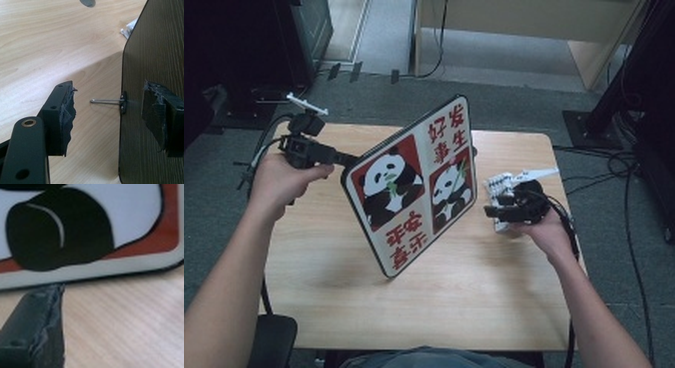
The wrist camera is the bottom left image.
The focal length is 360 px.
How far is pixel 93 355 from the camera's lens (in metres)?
0.177

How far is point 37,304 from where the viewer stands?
8.8 cm

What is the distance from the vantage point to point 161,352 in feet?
0.557

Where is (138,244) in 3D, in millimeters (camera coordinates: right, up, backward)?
(23, 15, -175)

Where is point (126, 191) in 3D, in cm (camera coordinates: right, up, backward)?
(1.5, 3.6, -15.6)

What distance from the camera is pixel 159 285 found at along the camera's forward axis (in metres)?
0.187

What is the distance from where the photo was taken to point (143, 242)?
0.175 metres

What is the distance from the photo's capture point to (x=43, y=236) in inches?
6.87

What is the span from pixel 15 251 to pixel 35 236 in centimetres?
1.5

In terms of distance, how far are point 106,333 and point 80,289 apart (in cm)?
3.0

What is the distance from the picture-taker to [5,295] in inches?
8.05

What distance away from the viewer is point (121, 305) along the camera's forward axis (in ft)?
0.610

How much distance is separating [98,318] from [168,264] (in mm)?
45

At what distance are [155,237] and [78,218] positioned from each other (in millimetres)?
37

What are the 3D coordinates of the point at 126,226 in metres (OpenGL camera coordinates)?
(0.016, 0.023, -0.168)

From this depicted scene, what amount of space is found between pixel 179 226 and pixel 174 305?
40 mm

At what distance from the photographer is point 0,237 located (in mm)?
177
